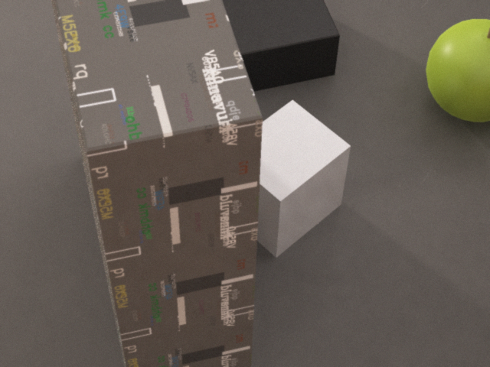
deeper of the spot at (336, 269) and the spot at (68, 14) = the spot at (336, 269)
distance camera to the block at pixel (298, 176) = 580 millimetres
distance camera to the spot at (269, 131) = 599 millimetres
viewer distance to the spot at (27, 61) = 711 millimetres
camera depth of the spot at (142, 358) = 440 millimetres
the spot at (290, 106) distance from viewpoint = 611 millimetres
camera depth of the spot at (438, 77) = 654 millimetres
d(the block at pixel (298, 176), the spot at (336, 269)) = 71 millimetres
